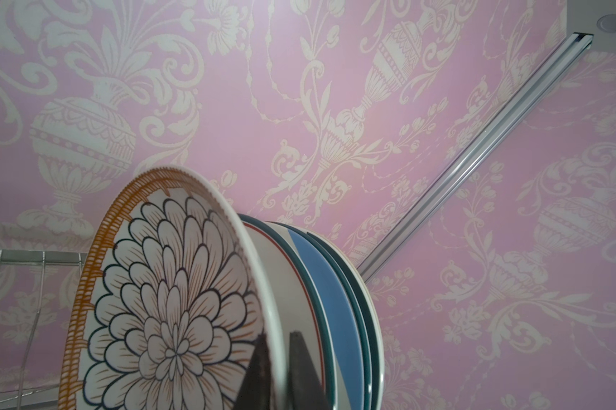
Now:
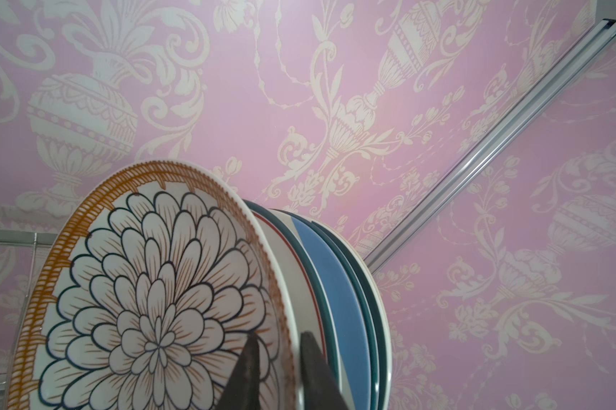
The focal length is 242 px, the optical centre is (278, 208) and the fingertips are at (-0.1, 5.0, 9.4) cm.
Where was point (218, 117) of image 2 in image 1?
[213, 133]
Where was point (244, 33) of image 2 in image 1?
[236, 55]
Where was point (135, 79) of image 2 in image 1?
[133, 100]
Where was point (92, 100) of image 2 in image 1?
[92, 122]
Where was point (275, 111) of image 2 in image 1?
[268, 126]
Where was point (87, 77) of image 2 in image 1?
[88, 100]
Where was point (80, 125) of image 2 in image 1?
[80, 145]
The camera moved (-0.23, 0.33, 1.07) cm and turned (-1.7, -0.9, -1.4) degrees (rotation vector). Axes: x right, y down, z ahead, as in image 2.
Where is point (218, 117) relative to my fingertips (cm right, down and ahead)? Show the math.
Match in image 1: (213, 133)
Lens distortion: small
Without the rotation = (213, 133) rotated by (1.7, 0.9, 1.4) degrees = (218, 124)
Parallax in y = 124 - 117 = 7 px, too small to triangulate
Estimated depth ~ 27.6 cm
Right of the camera ~ -6.9 cm
Down from the camera ~ -9.8 cm
From the fingertips = (right, down, depth) - fingertips = (-6.9, -9.8, 27.6) - (-0.1, 5.0, 9.4) = (-6.8, -14.8, 18.2) cm
Is that point where the fingertips would close? no
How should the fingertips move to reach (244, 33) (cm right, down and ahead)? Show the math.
Match in image 1: (236, 55)
Lens distortion: small
Without the rotation = (236, 55) rotated by (1.7, 0.9, 1.4) degrees = (243, 44)
Parallax in y = 44 - 33 = 11 px
Pixels from centre = 44 - 208 = -164 px
Depth = (focal length * move down - pixels from centre * move ahead) / parallax = (242 * 0.33 - (-164) * 1.07) / 11 = (79.86 - (-175.48)) / 11 = 255.34 / 11 = 23.2 cm
Right of the camera ~ -3.3 cm
Down from the camera ~ -15.8 cm
From the fingertips = (right, down, depth) - fingertips = (-3.3, -15.8, 23.2) - (-0.1, 5.0, 9.4) = (-3.2, -20.8, 13.8) cm
Is that point where the fingertips would close? no
